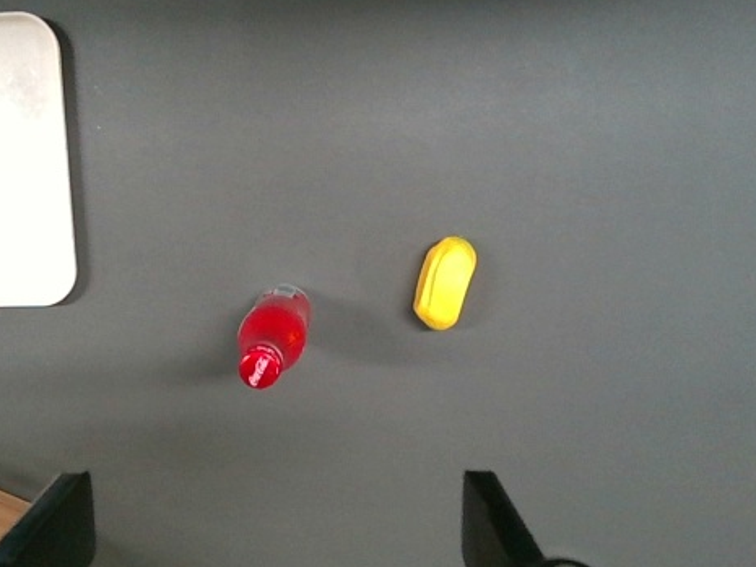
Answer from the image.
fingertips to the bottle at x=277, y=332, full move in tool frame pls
left: 1.6 centimetres / down: 3.5 centimetres / forward: 31.4 centimetres
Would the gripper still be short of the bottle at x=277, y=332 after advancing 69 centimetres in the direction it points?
no
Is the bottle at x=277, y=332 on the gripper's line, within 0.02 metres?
no
